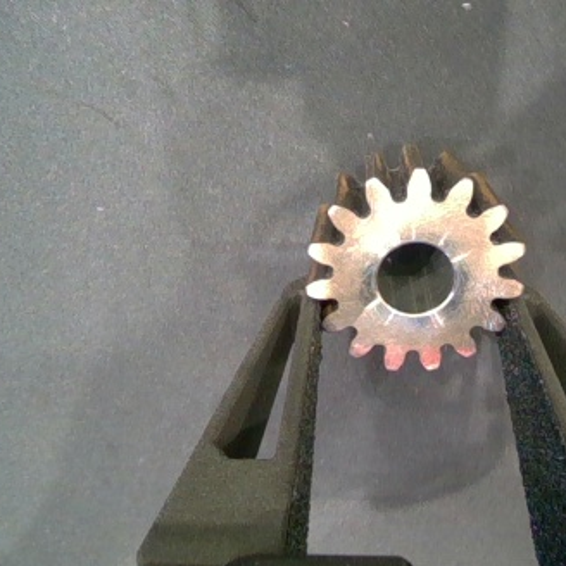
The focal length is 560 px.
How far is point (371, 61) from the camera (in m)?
0.119
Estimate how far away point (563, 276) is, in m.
0.144
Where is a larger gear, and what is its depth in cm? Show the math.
Pixel: (420, 221)
Edge pixels: (324, 265), (500, 273)
Span in pixels = √((500 − 324)² + (273 − 265)²) = 176 px
True span ≈ 3.6 cm
Distance = focal length × true span ÷ span in pixels = 560 × 3.6 ÷ 176 = 11.5 cm
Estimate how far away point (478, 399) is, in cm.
16.4
